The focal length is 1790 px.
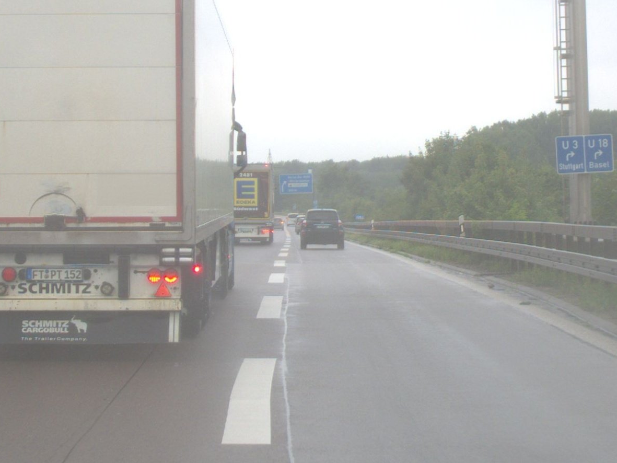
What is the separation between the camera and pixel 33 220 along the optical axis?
50.4ft

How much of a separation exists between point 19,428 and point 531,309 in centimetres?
1469

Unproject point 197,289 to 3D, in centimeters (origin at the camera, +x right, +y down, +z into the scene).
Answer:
(-110, 57, 1776)

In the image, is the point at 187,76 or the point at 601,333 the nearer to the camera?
the point at 187,76

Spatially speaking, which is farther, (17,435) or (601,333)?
(601,333)

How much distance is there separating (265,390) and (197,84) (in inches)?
105

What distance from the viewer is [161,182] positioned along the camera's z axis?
50.3ft

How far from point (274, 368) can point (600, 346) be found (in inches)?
196

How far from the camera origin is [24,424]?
12113 millimetres

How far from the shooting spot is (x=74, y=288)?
1537 cm

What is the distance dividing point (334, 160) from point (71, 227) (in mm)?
2341

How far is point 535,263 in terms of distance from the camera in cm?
3726

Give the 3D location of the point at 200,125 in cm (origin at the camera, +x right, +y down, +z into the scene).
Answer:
(-92, -90, 1531)

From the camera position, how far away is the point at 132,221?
15405 mm

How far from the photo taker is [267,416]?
41.0 feet

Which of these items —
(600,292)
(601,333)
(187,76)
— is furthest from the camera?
(600,292)

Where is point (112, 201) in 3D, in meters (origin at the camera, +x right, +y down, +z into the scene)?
(-1.69, -0.26, 15.35)

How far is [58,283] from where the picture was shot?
1539 centimetres

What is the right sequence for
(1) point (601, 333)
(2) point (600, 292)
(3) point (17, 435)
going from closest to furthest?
(3) point (17, 435)
(1) point (601, 333)
(2) point (600, 292)

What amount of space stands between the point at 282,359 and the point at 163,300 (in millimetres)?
1137

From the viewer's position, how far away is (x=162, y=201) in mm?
15342

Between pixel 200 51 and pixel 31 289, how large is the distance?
250 cm
